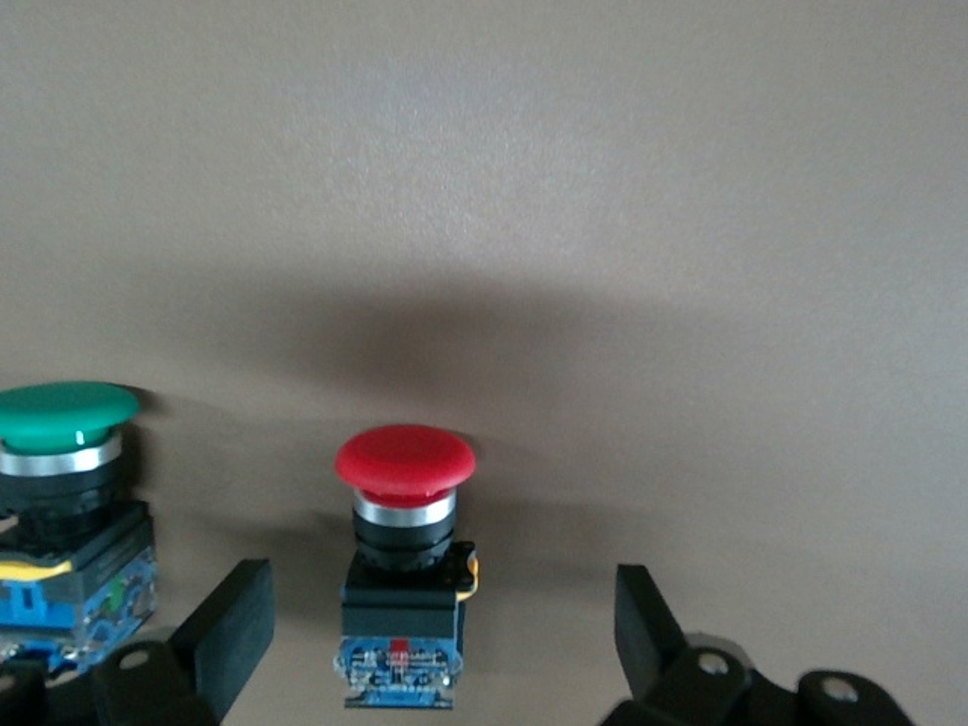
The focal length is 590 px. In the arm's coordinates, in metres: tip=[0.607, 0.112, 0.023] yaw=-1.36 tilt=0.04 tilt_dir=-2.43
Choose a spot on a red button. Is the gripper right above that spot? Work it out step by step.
Red button: at (401, 567)
Going straight down, the gripper lands at: (449, 570)
Gap right in the image ≈ -0.013 m
Gap up in the image ≈ 0.003 m
Image right, in the arm's axes = (cos(yaw), sin(yaw)) = (cos(-1.36), sin(-1.36)) = (0.209, -0.978)
Image up, in the arm's axes = (-sin(yaw), cos(yaw)) = (0.978, 0.209)
Move = gap right × image right + gap up × image up = -0.013 × (0.209, -0.978) + 0.003 × (0.978, 0.209) = (0.000, 0.013) m
New position = tip + move = (0.607, 0.112) + (0.000, 0.013) = (0.607, 0.125) m
Distance to move = √(0.000² + 0.013²) = 0.013 m
Lined up (within 0.02 m)? 0.013 < 0.02, so yes
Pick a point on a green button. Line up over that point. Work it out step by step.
Green button: at (61, 507)
Going straight down, the gripper lands at: (449, 570)
Gap right in the image ≈ -0.103 m
Gap up in the image ≈ 0.023 m
Image right, in the arm's axes = (cos(yaw), sin(yaw)) = (cos(-1.36), sin(-1.36)) = (0.209, -0.978)
Image up, in the arm's axes = (-sin(yaw), cos(yaw)) = (0.978, 0.209)
Move = gap right × image right + gap up × image up = -0.103 × (0.209, -0.978) + 0.023 × (0.978, 0.209) = (0.001, 0.106) m
New position = tip + move = (0.607, 0.112) + (0.001, 0.106) = (0.608, 0.218) m
Distance to move = √(0.001² + 0.106²) = 0.106 m
Lined up before the move (within 0.02 m)? 0.106 ≥ 0.02, so no
